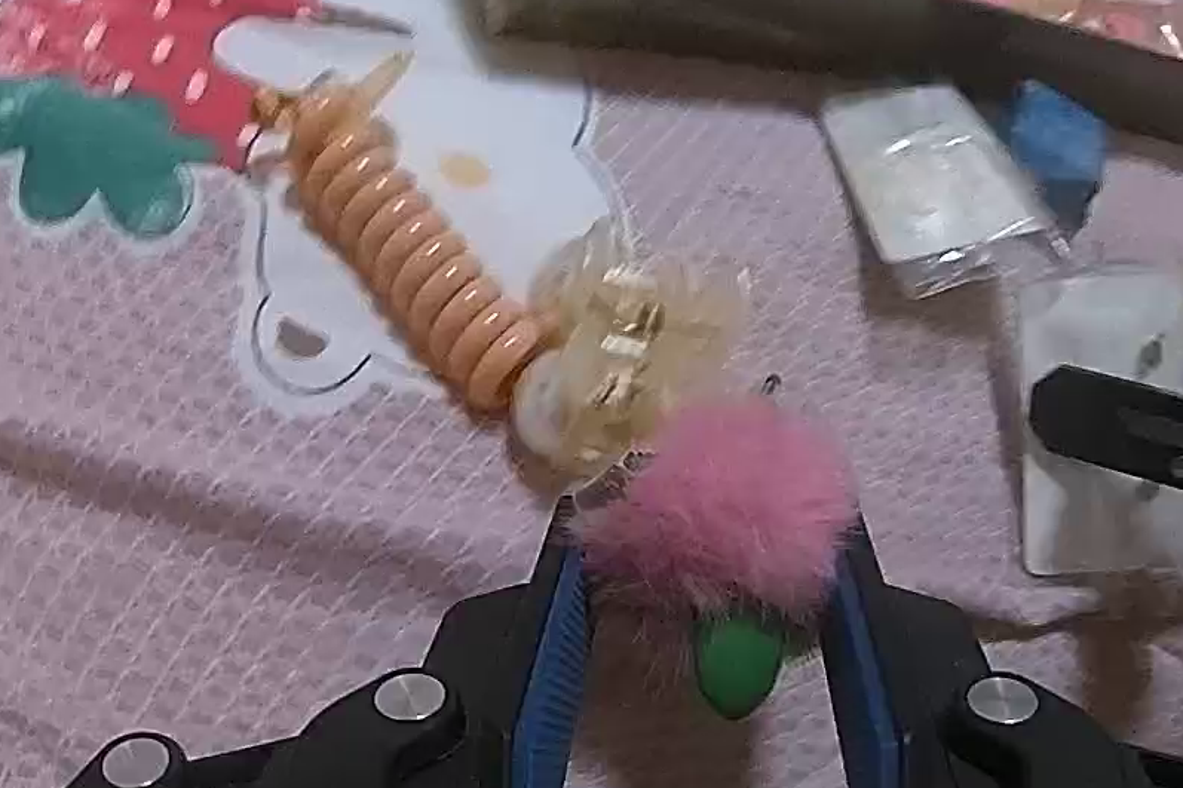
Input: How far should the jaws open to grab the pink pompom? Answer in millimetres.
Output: 24
